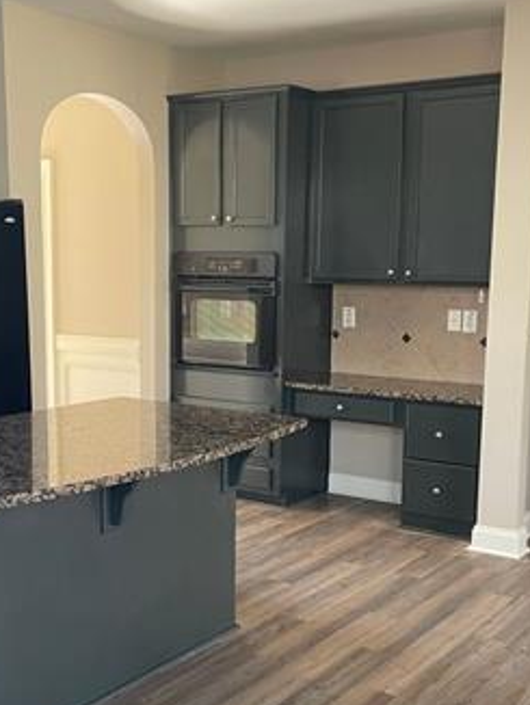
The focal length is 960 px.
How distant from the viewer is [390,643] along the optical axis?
12.5 feet

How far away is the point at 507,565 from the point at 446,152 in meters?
2.22

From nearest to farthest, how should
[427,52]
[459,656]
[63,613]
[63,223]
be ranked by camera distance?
[63,613], [459,656], [427,52], [63,223]

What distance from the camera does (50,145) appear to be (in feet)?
22.3

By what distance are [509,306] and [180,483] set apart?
2138mm

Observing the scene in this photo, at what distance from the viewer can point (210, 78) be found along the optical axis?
643 cm

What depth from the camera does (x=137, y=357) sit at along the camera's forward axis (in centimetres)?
634

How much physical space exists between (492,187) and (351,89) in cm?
106

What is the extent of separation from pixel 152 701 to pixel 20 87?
10.4 feet

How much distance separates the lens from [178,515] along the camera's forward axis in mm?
3579

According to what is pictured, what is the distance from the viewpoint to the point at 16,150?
192 inches

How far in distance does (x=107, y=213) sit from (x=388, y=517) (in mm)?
2827

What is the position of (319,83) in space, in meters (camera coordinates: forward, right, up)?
(6.10, 0.33, 1.66)

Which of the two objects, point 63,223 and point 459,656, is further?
point 63,223

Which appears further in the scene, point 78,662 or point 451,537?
point 451,537

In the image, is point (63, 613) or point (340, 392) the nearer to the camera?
point (63, 613)

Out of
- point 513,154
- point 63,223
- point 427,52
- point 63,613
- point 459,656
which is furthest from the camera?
point 63,223

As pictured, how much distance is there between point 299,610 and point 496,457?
1.44 meters

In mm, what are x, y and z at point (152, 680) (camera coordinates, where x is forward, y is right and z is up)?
(3433, -411, -1199)

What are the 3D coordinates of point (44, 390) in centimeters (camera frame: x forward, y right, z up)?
(532, -124, -21)

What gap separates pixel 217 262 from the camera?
591cm

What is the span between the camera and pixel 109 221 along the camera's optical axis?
21.7ft

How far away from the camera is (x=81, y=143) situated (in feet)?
22.0
